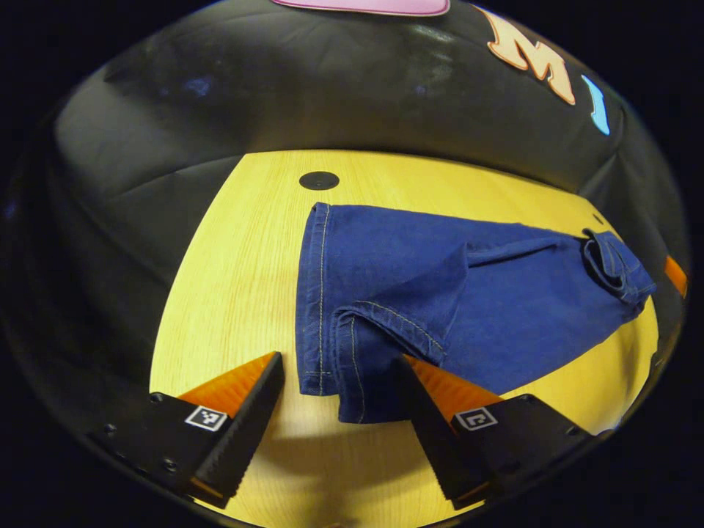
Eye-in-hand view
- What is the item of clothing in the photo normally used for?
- Covering the legs
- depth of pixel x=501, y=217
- 12 in
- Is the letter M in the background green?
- No, the letter M is a pale orange colour, not green.
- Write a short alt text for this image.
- A gripper reaches toward a pair of blue denim pants lying on a light wooden table.
